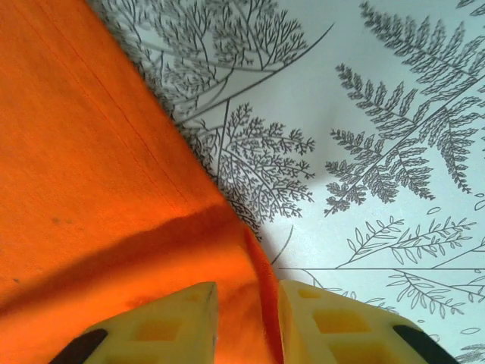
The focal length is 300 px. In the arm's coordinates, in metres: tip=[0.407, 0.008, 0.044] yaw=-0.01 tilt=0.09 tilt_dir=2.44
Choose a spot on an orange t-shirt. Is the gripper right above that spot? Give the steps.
Orange t-shirt: at (76, 167)
Spot straight below the gripper: (252, 242)
Gap right in the picture ≈ -0.067 m
Gap up in the picture ≈ 0.032 m
Picture right, in the arm's axes = (cos(yaw), sin(yaw)) = (cos(-0.01), sin(-0.01)) = (1.000, -0.010)
Picture up, in the arm's axes = (-sin(yaw), cos(yaw)) = (0.010, 1.000)
Move = gap right × picture right + gap up × picture up = -0.067 × (1.000, -0.010) + 0.032 × (0.010, 1.000) = (-0.067, 0.033) m
New position = tip + move = (0.407, 0.008) + (-0.067, 0.033) = (0.340, 0.041) m
Length of the move = √((-0.067)² + 0.033²) = 0.075 m
Lined up (within 0.02 m)? 0.075 ≥ 0.02, so no
